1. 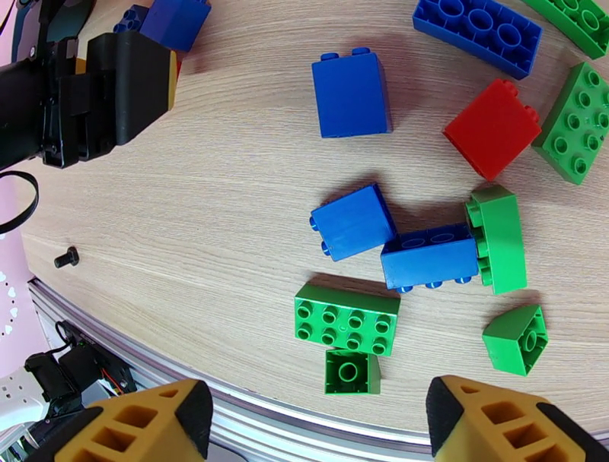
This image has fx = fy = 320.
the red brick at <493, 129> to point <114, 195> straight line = 299 millimeters
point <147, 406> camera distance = 67 millimeters
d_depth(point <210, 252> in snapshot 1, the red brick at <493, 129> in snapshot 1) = 112 millimeters
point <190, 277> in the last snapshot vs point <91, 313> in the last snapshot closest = point <190, 277> in the last snapshot
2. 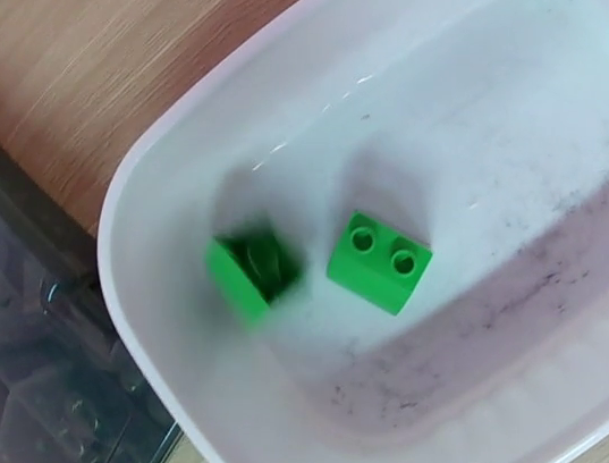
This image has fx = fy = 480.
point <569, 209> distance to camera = 175 millimeters
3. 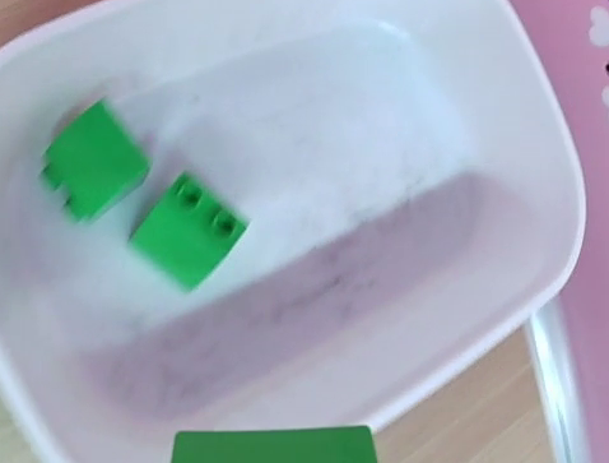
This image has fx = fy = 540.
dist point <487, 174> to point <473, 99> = 40 millimeters
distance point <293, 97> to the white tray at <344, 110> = 26 millimeters
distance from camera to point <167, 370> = 207 millimeters
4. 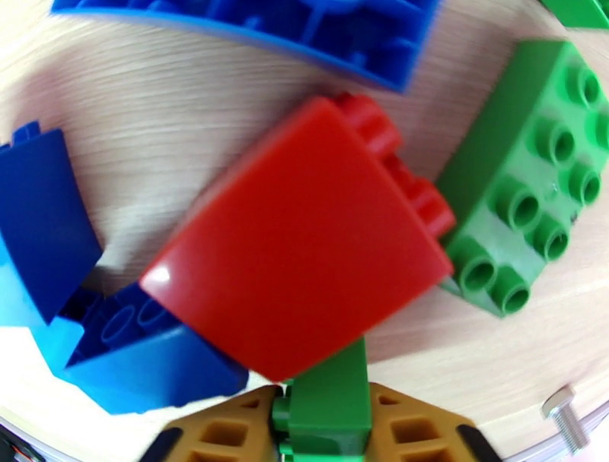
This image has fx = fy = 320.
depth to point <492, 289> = 63 millimeters
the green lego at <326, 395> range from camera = 68 millimeters
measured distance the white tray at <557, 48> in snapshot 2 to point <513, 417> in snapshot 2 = 152 millimeters
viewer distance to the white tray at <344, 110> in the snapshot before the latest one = 249 millimeters
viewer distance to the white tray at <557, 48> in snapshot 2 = 171 millimeters
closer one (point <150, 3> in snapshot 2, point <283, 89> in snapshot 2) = point <283, 89> in snapshot 2
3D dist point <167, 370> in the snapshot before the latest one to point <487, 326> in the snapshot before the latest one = 129 millimeters
